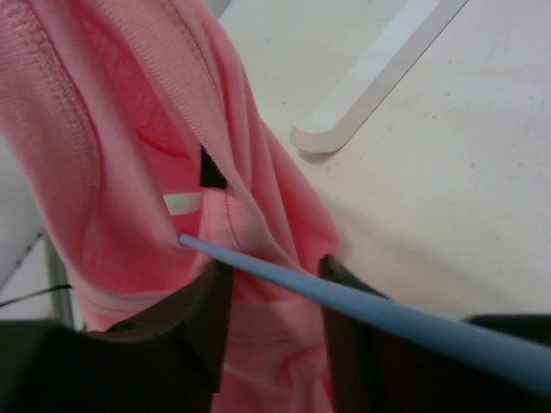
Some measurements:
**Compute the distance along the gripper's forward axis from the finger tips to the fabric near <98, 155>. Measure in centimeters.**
0.9

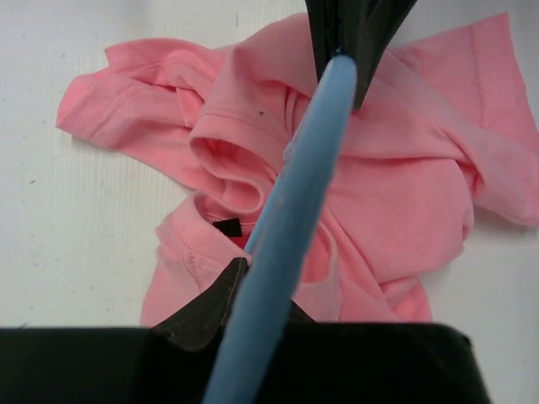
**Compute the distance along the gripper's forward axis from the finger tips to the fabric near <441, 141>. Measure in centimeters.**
8.3

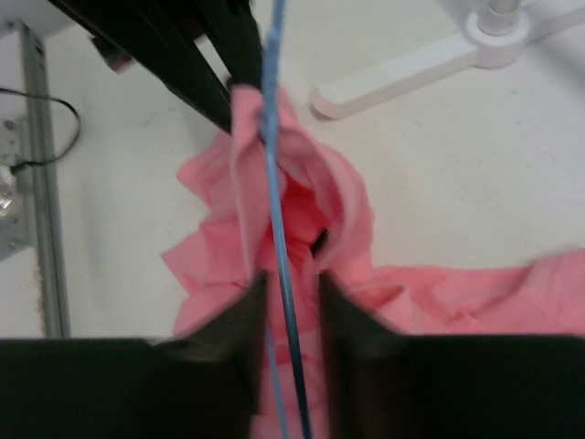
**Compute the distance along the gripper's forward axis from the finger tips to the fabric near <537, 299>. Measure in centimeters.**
3.4

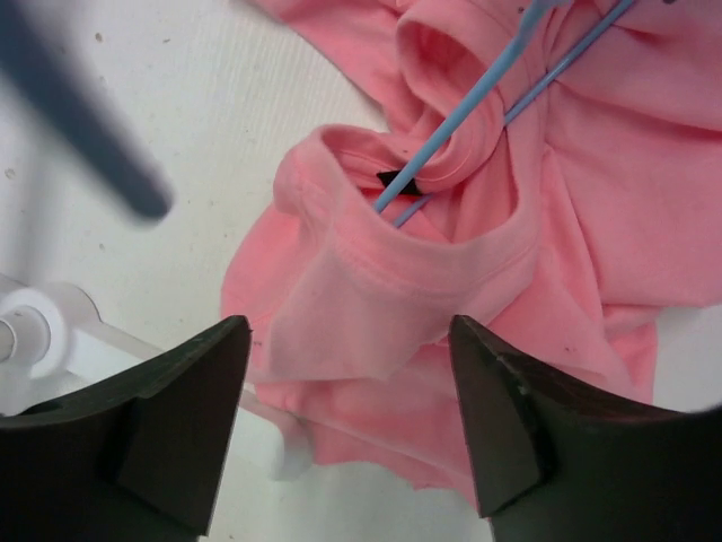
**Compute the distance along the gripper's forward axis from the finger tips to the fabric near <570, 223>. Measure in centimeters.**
5.3

